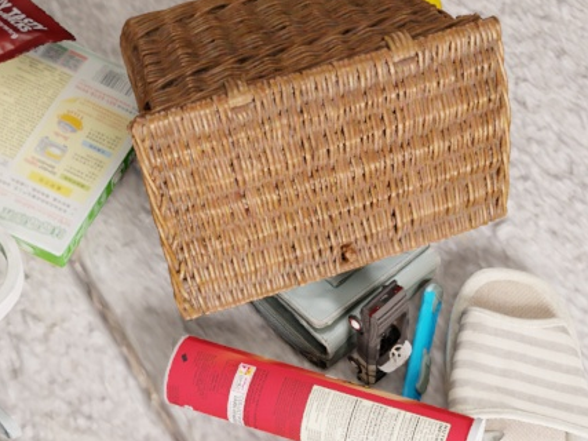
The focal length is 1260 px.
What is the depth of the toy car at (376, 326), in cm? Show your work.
Opposite edges: (404, 286), (357, 380)
Real size ≈ 7.4 cm
Size in pixels = √((404 − 357)² + (380 − 286)²) = 105 px
Depth = focal length × real size / size in pixels = 1260 × 7.4 / 105 = 88.8 cm
